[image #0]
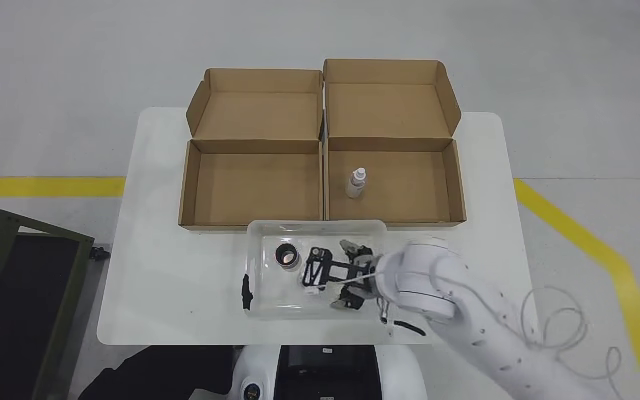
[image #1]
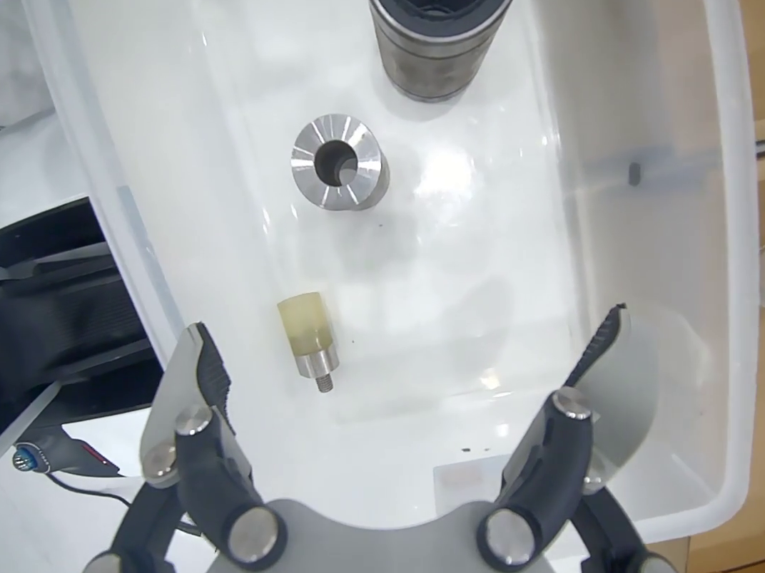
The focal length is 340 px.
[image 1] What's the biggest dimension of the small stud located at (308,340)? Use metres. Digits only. 0.065
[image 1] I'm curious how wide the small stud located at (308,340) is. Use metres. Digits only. 0.026
